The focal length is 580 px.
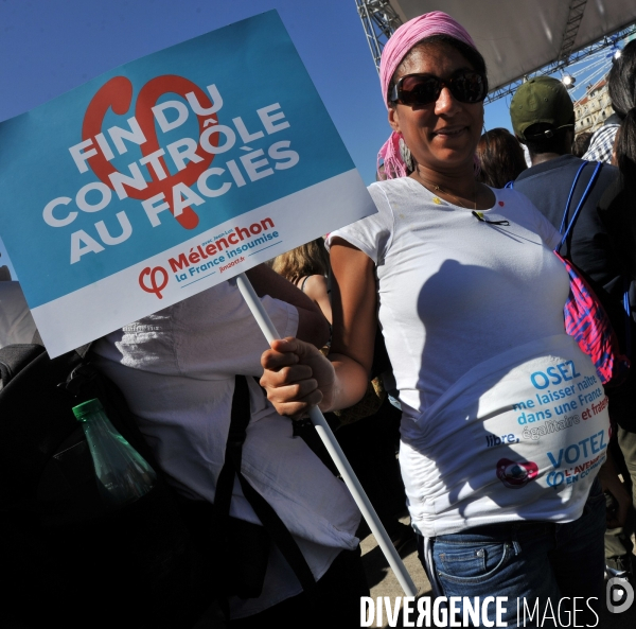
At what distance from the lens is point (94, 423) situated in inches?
46.0

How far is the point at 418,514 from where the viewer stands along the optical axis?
1271 mm

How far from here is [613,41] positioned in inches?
558

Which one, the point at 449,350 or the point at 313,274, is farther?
the point at 313,274

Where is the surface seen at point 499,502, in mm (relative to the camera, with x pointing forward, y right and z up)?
(1164, 363, -375)

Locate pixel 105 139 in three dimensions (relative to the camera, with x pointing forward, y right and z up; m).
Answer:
(1.12, -0.41, 0.34)

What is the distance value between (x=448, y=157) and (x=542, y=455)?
69 cm

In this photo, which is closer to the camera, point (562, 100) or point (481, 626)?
point (481, 626)

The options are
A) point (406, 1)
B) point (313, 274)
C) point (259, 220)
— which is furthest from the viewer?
point (406, 1)

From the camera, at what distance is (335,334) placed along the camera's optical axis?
1.26m

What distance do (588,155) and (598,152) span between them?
0.10 meters

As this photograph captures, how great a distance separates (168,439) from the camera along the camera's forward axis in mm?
1271

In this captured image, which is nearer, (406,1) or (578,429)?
(578,429)

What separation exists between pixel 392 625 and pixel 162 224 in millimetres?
1123

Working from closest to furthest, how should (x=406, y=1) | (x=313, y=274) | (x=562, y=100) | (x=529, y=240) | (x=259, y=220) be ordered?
(x=259, y=220), (x=529, y=240), (x=562, y=100), (x=313, y=274), (x=406, y=1)

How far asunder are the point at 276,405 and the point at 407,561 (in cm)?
255

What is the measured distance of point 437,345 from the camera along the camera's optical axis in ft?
4.02

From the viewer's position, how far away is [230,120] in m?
1.14

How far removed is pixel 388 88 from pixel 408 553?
2713 millimetres

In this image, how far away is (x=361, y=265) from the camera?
4.06ft

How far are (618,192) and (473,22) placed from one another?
11651 mm

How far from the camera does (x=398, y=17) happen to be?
37.8 feet

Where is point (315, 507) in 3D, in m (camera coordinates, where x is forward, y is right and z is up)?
(1.30, -0.01, -0.43)
